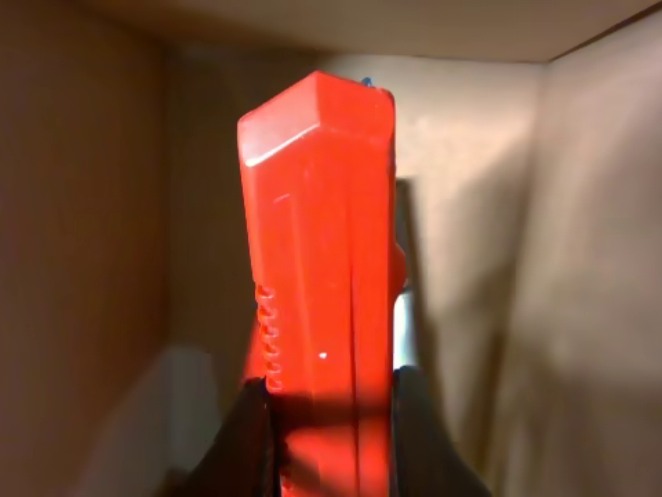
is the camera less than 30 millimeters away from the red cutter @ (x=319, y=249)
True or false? false
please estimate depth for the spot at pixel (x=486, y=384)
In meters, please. 0.172 meters
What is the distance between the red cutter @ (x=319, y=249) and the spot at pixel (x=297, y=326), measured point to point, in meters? 0.016 meters
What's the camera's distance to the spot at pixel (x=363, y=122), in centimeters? 7.3 centimeters
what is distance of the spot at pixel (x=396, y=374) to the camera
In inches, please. 3.5 inches
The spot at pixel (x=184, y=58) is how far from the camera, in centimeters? 15.9 centimeters
